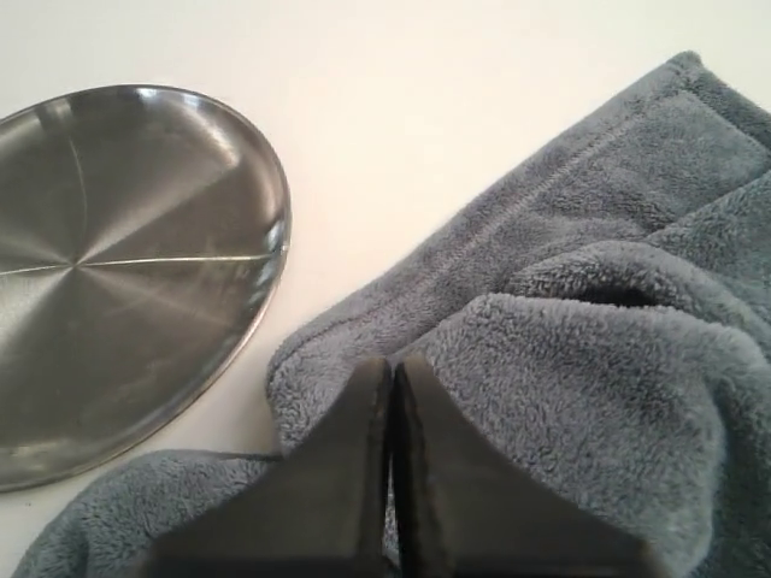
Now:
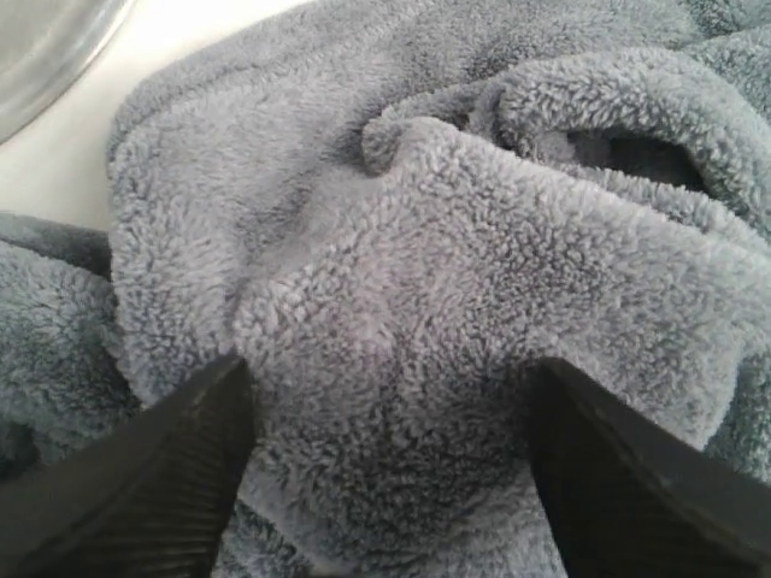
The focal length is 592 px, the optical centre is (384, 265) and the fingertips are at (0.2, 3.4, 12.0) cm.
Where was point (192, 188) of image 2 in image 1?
[324, 384]
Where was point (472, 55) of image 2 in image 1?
[493, 281]
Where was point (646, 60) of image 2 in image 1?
[598, 248]
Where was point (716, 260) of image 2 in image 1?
[658, 323]
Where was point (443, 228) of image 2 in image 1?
[488, 342]
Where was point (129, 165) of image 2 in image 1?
[284, 378]
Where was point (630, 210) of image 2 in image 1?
[599, 307]
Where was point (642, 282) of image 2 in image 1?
[616, 348]
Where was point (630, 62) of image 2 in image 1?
[588, 251]
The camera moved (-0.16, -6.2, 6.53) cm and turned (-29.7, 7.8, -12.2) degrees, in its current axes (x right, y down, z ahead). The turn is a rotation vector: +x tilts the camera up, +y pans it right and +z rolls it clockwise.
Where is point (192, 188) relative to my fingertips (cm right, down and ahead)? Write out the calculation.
In image 1: (324, 384)
Lens distortion: small
Corrected for the turn = (324, 384) rotated by (29.7, -7.8, 12.2) degrees = (245, 43)
Shift in y = 43 − 188 = -145 px
Pixels from centre = 43 − 265 = -222 px
Depth = (focal length × move down − pixels from centre × move ahead) ÷ shift = (592 × (-6.2) − (-222) × 6.53) ÷ (-145) = (-3670.4 − (-1449.66)) ÷ (-145) = -2220.74 ÷ (-145) = 15.3 cm
Right of the camera = (x − centre x) × depth ÷ focal length = (192 − 384) × 15.3 ÷ 592 = -5.0 cm
Down from the camera = (y − centre y) × depth ÷ focal length = (188 − 265) × 15.3 ÷ 592 = -2.0 cm
Offset = (right, down, depth) − fingertips = (-5.0, -2.0, 15.3) − (0.2, 3.4, 12.0) = (-5.2, -5.4, 3.3) cm
Between the fingers? no
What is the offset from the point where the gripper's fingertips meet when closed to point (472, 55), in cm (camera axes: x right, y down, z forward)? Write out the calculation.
In image 1: (493, 281)
Lens distortion: small
Corrected for the turn = (493, 281) rotated by (29.7, -7.8, 12.2) degrees = (447, -29)
Shift in y = -29 − 55 = -84 px
Pixels from centre = -29 − 265 = -294 px
Depth = (focal length × move down − pixels from centre × move ahead) ÷ shift = (592 × (-6.2) − (-294) × 6.53) ÷ (-84) = (-3670.4 − (-1919.82)) ÷ (-84) = -1750.58 ÷ (-84) = 20.8 cm
Right of the camera = (x − centre x) × depth ÷ focal length = (472 − 384) × 20.8 ÷ 592 = 3.1 cm
Down from the camera = (y − centre y) × depth ÷ focal length = (55 − 265) × 20.8 ÷ 592 = -7.4 cm
Offset = (right, down, depth) − fingertips = (3.1, -7.4, 20.8) − (0.2, 3.4, 12.0) = (2.9, -10.8, 8.8) cm
Between the fingers? no
